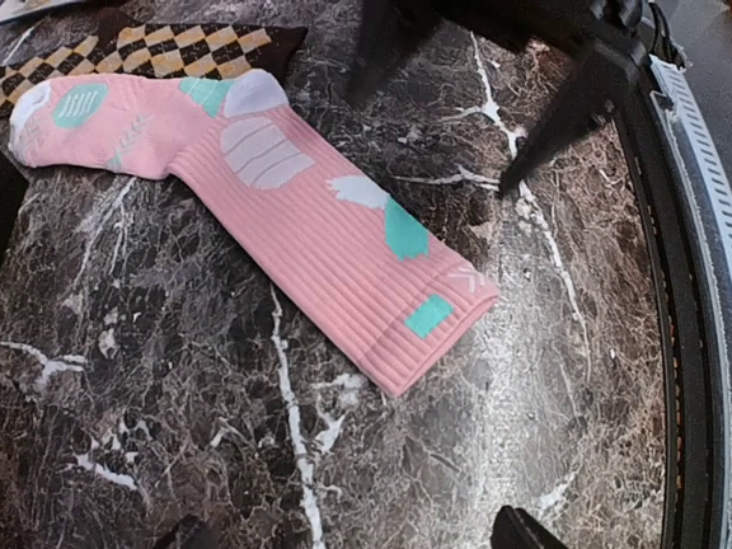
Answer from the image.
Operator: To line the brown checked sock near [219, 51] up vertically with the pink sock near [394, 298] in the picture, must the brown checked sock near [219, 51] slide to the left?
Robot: No
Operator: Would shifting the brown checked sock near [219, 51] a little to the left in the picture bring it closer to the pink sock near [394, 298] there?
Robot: No
